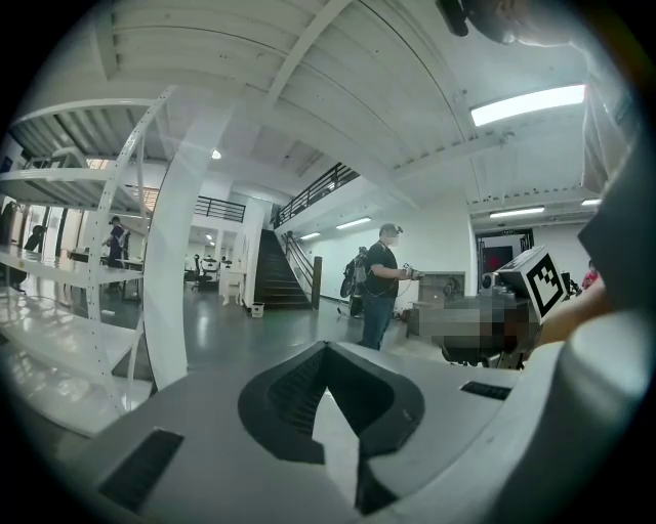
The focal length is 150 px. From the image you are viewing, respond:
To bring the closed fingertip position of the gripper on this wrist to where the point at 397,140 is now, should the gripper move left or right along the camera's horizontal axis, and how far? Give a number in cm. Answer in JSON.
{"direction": "right", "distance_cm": 90.7}

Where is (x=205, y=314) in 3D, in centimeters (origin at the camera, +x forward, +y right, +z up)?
(210.3, -204.4, -89.8)

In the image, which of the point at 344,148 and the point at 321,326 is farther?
the point at 321,326

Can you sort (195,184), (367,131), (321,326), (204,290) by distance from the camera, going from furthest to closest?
1. (204,290)
2. (321,326)
3. (367,131)
4. (195,184)

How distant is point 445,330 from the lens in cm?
13.2

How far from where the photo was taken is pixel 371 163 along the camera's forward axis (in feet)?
6.651

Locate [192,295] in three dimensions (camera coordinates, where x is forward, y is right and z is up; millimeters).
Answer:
(3162, -3488, -880)

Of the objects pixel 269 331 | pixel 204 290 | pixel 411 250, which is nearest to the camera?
pixel 269 331

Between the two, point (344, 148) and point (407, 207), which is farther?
point (407, 207)

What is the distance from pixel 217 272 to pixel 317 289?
3.803 meters

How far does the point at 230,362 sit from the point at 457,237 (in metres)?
3.829

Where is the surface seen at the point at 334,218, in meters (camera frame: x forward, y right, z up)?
(4.444, 0.204, 1.267)

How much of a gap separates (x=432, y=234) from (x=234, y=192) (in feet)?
24.621

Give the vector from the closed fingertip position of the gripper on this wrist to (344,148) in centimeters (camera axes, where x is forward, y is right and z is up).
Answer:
(163.1, 21.6, 152.5)

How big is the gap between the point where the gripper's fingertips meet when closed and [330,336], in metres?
2.186

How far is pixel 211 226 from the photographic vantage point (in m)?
5.201

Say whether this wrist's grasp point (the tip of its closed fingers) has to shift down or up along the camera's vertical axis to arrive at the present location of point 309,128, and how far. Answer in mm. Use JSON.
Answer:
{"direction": "up", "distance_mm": 1556}

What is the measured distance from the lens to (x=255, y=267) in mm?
2989

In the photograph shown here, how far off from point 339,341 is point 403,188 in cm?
272.8

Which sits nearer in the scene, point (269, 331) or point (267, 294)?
point (269, 331)

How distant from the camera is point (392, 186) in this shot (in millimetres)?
2379

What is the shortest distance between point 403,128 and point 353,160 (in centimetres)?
77.0

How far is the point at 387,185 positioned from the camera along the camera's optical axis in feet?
7.733

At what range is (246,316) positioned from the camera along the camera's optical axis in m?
2.442

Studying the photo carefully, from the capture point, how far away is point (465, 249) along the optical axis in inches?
89.65

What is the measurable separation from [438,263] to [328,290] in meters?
3.609

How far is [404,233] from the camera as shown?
3359 mm
